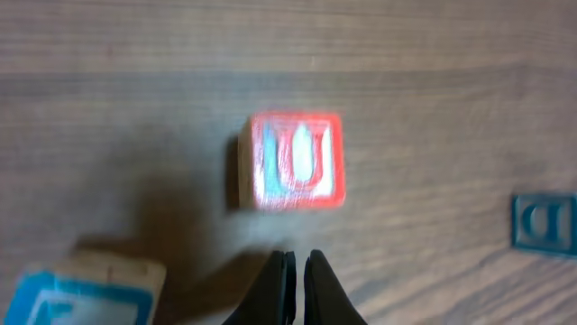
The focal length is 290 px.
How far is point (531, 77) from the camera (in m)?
0.166
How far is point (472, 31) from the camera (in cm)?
15.7
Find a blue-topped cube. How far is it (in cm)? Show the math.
Pixel: (544, 215)
Opposite edges: (544, 193), (544, 253)
Size in pixels = 253 - 193 = 60 px
True size: about 2.7 cm
Depth = focal length * true size / size in pixels = 290 * 2.7 / 60 = 13.1 cm
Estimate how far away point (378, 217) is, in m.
0.127
